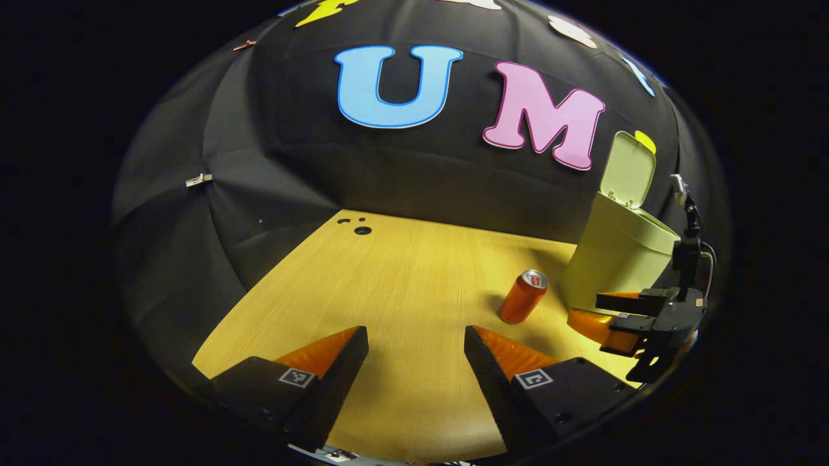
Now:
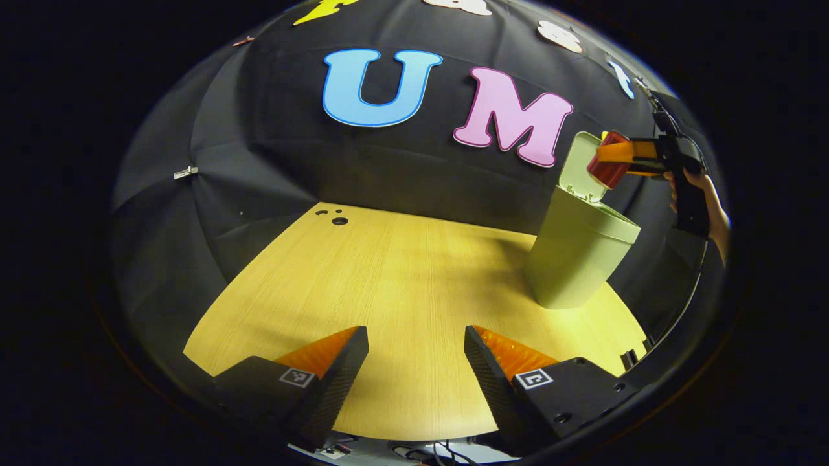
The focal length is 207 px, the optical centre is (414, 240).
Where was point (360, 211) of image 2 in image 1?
[385, 219]
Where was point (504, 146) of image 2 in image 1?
[538, 148]
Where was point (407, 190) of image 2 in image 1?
[434, 196]
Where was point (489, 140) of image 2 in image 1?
[522, 141]
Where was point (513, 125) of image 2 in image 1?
[547, 124]
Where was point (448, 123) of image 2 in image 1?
[476, 123]
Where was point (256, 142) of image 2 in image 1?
[271, 147]
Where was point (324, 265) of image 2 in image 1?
[346, 278]
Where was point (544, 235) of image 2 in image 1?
[584, 245]
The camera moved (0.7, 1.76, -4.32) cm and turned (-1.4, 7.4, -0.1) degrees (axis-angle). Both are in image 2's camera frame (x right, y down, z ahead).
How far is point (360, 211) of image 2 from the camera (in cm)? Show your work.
Same point in image 1: (385, 219)
Lens distortion: small
Without the rotation = (385, 219) rotated by (1.4, -7.4, 0.1) degrees = (357, 213)
Disparity in x = 357 - 360 = -3 px, too small to triangulate
Depth ≈ 73.2 cm
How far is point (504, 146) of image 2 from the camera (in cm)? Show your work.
Same point in image 1: (538, 148)
Lens distortion: too large to triangulate
Depth ≈ 51.8 cm
